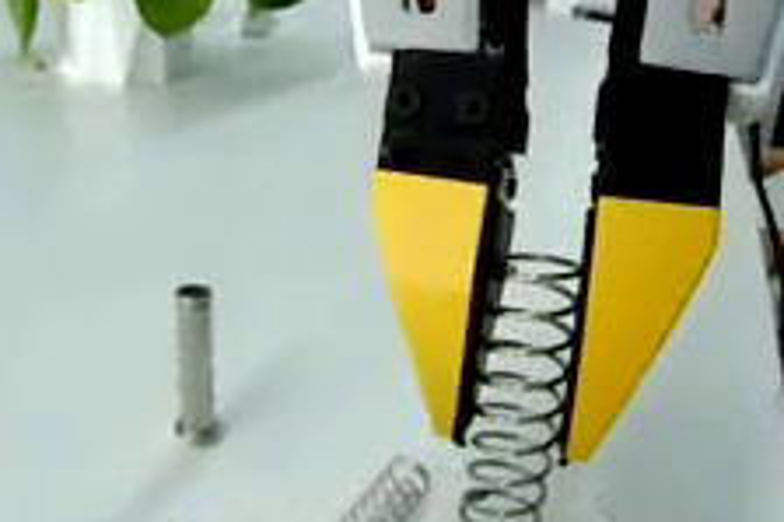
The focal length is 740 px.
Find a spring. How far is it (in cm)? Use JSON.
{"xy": [512, 439], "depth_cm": 12.7}
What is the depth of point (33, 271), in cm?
33.6
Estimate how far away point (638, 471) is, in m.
0.254
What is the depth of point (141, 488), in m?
0.221
